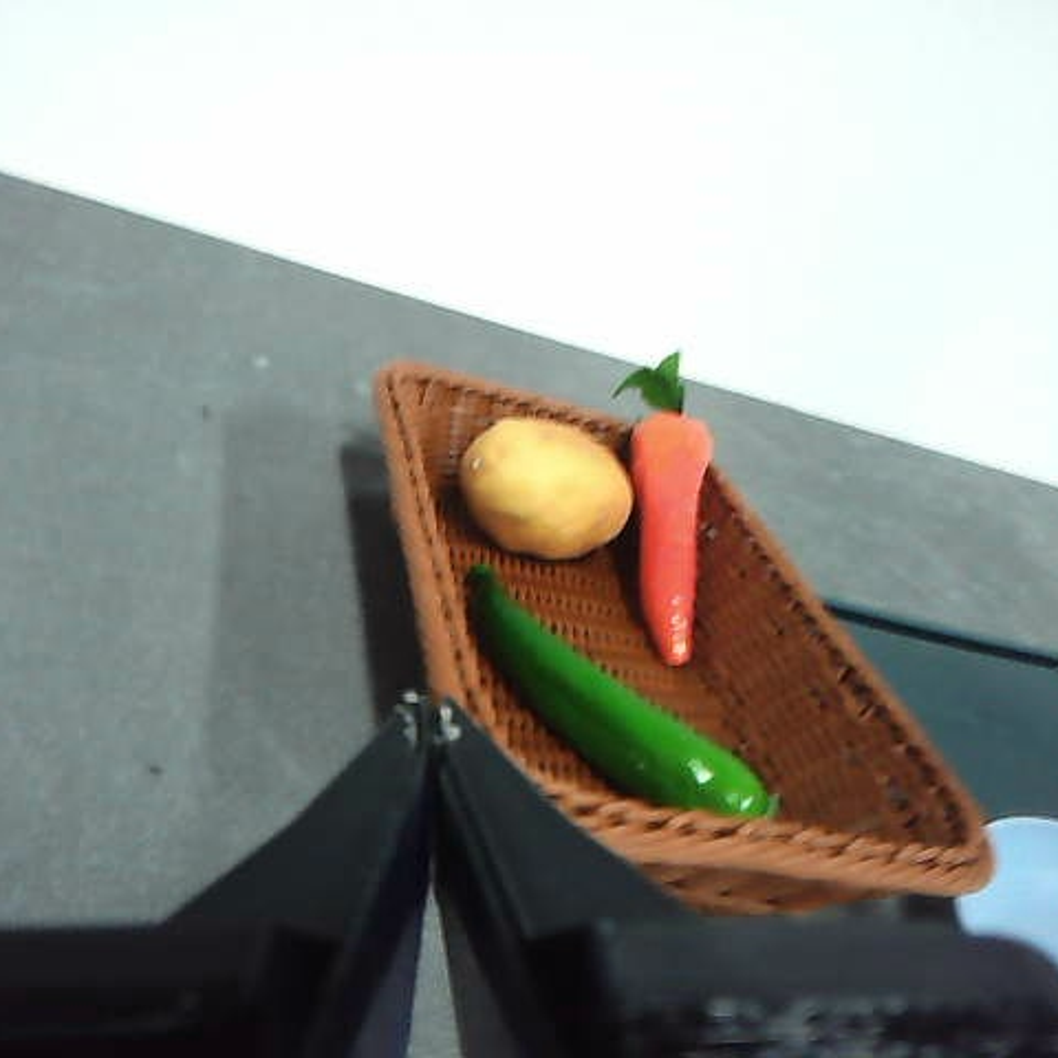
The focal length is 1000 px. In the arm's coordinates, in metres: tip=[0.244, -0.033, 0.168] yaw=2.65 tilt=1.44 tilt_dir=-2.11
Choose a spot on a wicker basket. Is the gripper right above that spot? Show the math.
Wicker basket: at (856, 849)
Where the gripper would land: below the image
Gap right in the image ≈ 0.170 m
Gap up in the image ≈ 0.119 m
Image right, in the arm's axes = (cos(yaw), sin(yaw)) = (cos(2.65), sin(2.65)) = (-0.882, 0.472)
Image up, in the arm's axes = (-sin(yaw), cos(yaw)) = (-0.472, -0.882)
Move = gap right * image right + gap up * image up = 0.170 * (-0.882, 0.472) + 0.119 * (-0.472, -0.882) = (-0.206, -0.025) m
New position = tip + move = (0.244, -0.033) + (-0.206, -0.025) = (0.038, -0.058) m
Distance to move = sqrt((-0.206)^2 + (-0.025)^2) = 0.208 m
Lined up (within 0.02 m)? 0.208 >= 0.02, so no
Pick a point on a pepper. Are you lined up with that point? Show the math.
Pepper: at (618, 708)
Where the gripper would land: below the image
Gap right in the image ≈ 0.110 m
Gap up in the image ≈ 0.182 m
Image right, in the arm's axes = (cos(yaw), sin(yaw)) = (cos(2.65), sin(2.65)) = (-0.882, 0.472)
Image up, in the arm's axes = (-sin(yaw), cos(yaw)) = (-0.472, -0.882)
Move = gap right * image right + gap up * image up = 0.110 * (-0.882, 0.472) + 0.182 * (-0.472, -0.882) = (-0.183, -0.109) m
New position = tip + move = (0.244, -0.033) + (-0.183, -0.109) = (0.061, -0.142) m
Distance to move = sqrt((-0.183)^2 + (-0.109)^2) = 0.213 m
Lined up (within 0.02 m)? 0.213 >= 0.02, so no
